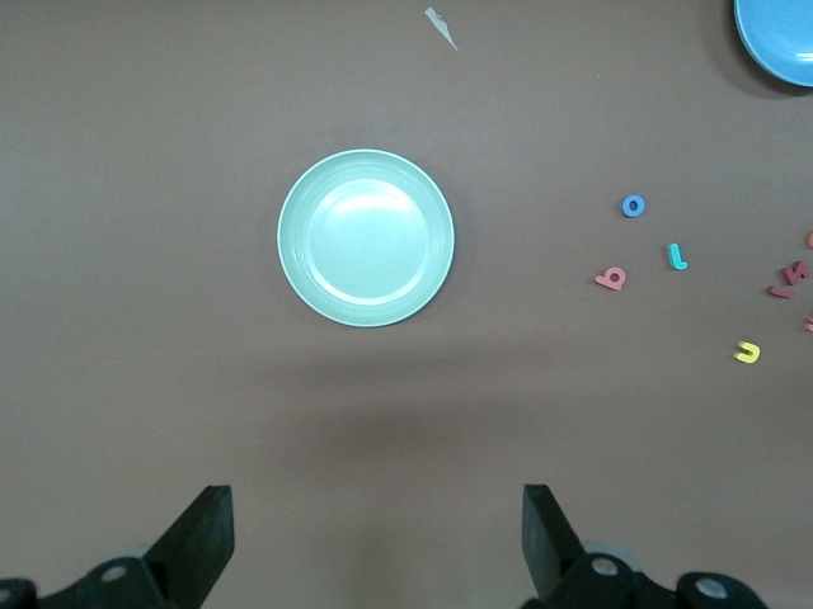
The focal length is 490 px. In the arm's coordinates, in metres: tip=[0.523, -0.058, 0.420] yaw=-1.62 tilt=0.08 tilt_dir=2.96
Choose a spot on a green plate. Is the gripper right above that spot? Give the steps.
Green plate: at (365, 234)
Where the gripper would land: (405, 303)
Error right in the picture ~ -0.046 m
Error up in the picture ~ 0.080 m
Picture right, in the arm's axes = (cos(yaw), sin(yaw)) = (cos(-1.62), sin(-1.62)) = (-0.049, -0.999)
Picture up, in the arm's axes = (-sin(yaw), cos(yaw)) = (0.999, -0.049)
Move = error right * picture right + error up * picture up = -0.046 * (-0.049, -0.999) + 0.080 * (0.999, -0.049) = (0.082, 0.042) m
Target = tip + move = (0.523, -0.058) + (0.082, 0.042) = (0.605, -0.016) m
Distance to move = sqrt(0.082**2 + 0.042**2) = 0.092 m
Lined up (within 0.02 m)? 0.092 >= 0.02, so no
